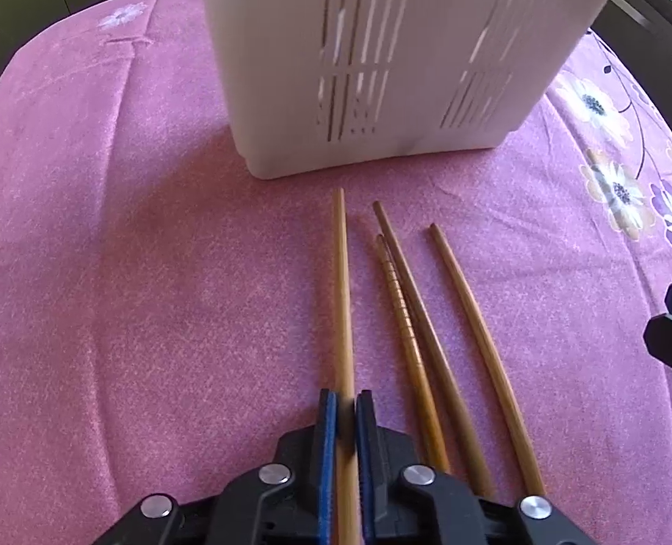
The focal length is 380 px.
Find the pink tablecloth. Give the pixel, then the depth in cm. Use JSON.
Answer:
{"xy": [103, 307], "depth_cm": 13.2}

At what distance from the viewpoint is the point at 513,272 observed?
14.9 centimetres

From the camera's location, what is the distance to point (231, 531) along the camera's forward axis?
56mm

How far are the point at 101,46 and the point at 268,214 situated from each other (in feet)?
0.700

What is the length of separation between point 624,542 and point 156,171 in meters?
0.288

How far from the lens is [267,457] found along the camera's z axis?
116mm

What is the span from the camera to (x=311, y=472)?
0.251 feet

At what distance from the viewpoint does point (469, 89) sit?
0.126m

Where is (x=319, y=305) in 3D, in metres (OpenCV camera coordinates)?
(-0.006, 0.012, 0.138)

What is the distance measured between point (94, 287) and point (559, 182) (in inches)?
9.07

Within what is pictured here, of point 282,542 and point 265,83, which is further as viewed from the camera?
point 265,83

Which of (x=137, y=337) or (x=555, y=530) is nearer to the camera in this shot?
(x=555, y=530)

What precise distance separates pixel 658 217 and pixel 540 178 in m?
0.104

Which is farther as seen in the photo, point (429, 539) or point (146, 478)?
point (146, 478)

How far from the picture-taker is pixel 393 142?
154 mm

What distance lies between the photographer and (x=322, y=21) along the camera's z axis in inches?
3.42

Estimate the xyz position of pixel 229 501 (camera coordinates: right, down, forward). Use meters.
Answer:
(-0.023, 0.047, 0.065)

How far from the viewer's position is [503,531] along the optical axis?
59mm
